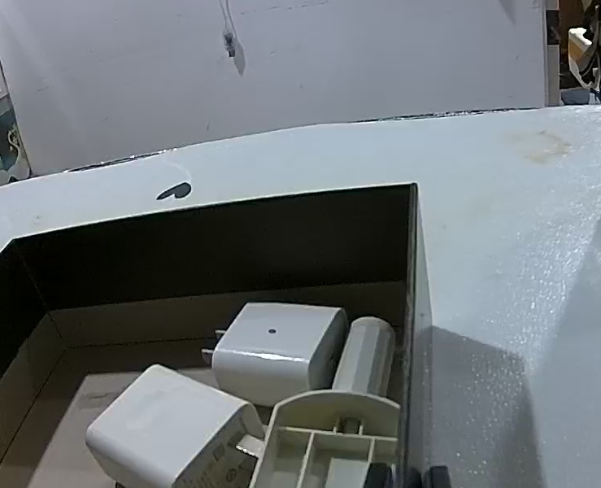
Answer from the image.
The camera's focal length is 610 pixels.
what depth is the spot at column 291, row 156 at
Give it in centimeters. No need to be exact. Leave out the unit. 45
What's the camera depth reading for the spot at column 479, row 235, in centimeters? No need to be exact. Leave out the unit. 30
For this image, determine the depth of the spot at column 293, row 215. Give it in centimeters. No need to be exact. Leave out the unit. 24
Report the depth value at the spot at column 477, row 372. Give it in centimeters. No need to be exact. Leave out the unit. 22
Is distance camera to the spot at column 555, row 398 smaller than 40 cm? Yes or no? Yes
Range to the spot at column 172, row 225, in centimeters? No need to be exact. Leave out the unit. 25
